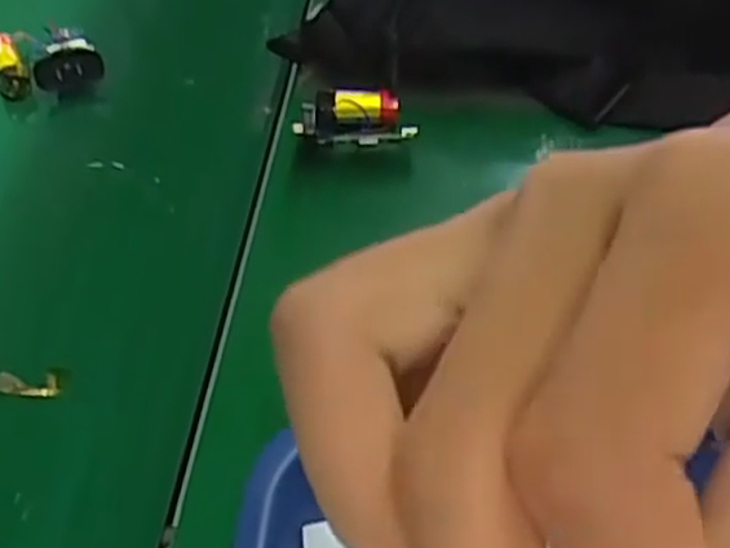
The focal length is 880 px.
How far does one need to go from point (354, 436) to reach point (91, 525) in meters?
0.21

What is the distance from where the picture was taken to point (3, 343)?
0.34 m

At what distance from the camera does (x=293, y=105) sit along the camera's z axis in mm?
435

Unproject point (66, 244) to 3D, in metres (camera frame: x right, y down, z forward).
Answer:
(-0.130, -0.013, 0.382)

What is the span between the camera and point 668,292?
0.362 feet

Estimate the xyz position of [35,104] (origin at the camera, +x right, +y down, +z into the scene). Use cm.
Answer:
(-16.8, -8.7, 44.7)

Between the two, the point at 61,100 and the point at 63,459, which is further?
the point at 61,100

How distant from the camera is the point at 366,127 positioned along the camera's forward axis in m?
0.41

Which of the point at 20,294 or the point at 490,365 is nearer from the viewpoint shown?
the point at 490,365

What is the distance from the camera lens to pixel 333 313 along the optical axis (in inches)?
5.09

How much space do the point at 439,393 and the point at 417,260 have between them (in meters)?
0.03

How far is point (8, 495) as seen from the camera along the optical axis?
0.30 meters

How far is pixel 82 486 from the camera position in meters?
0.31

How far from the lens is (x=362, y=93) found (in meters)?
0.41

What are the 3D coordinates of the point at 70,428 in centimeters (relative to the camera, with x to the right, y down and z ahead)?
(-10.9, 5.7, 32.2)

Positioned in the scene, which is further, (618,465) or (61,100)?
(61,100)

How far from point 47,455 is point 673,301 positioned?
26.4cm

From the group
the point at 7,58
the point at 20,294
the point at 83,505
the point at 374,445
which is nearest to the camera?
the point at 374,445

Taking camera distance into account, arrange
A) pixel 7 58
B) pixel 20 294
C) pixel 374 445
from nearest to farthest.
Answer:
pixel 374 445
pixel 20 294
pixel 7 58

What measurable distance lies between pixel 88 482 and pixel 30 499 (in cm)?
2.0

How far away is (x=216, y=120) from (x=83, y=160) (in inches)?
2.63

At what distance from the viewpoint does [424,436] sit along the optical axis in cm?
11.6
